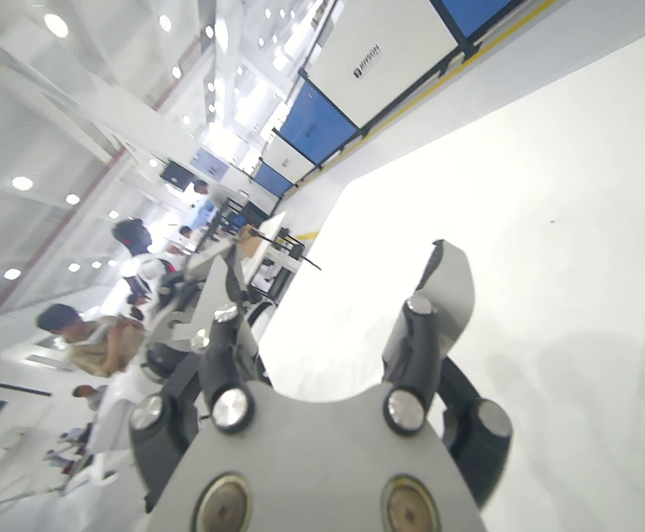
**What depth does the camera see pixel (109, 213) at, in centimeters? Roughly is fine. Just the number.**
436

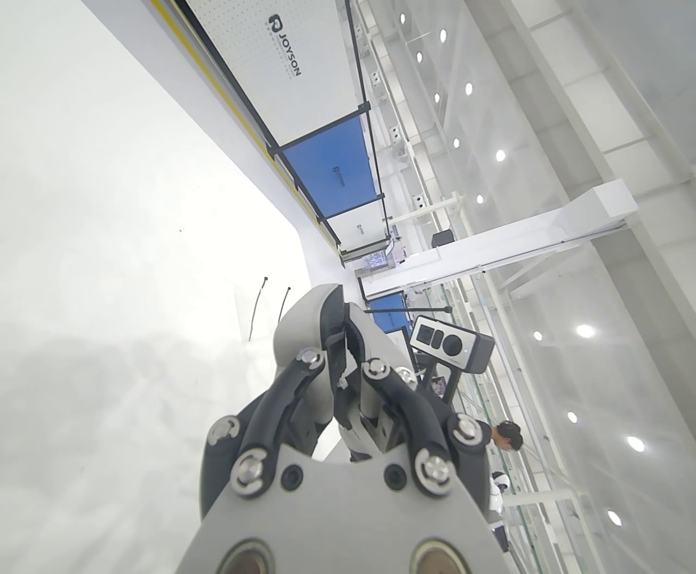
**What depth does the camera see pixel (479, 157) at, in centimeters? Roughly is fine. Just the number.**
385

